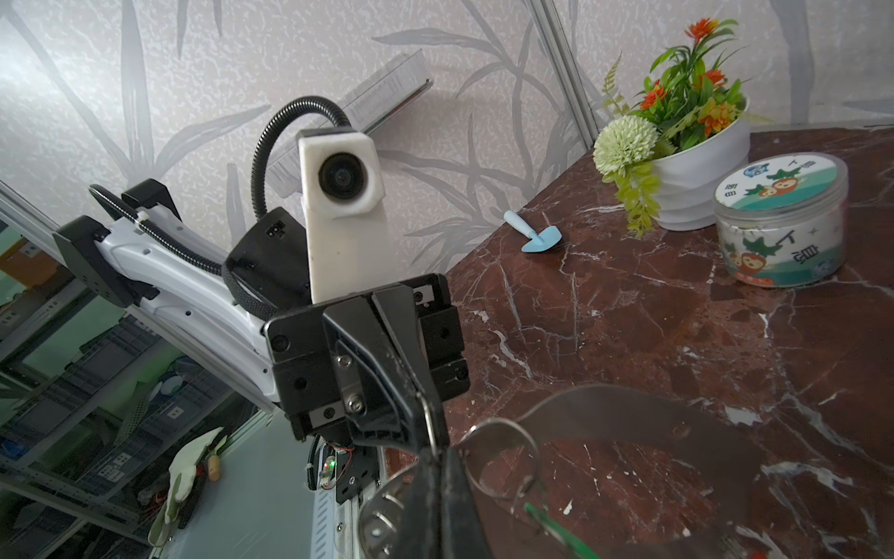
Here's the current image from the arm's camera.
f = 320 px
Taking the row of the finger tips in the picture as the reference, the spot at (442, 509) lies below it.
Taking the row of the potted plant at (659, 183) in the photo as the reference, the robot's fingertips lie below it.
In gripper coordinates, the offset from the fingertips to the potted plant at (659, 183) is 24 centimetres right, 2 centimetres up and 28 centimetres forward.
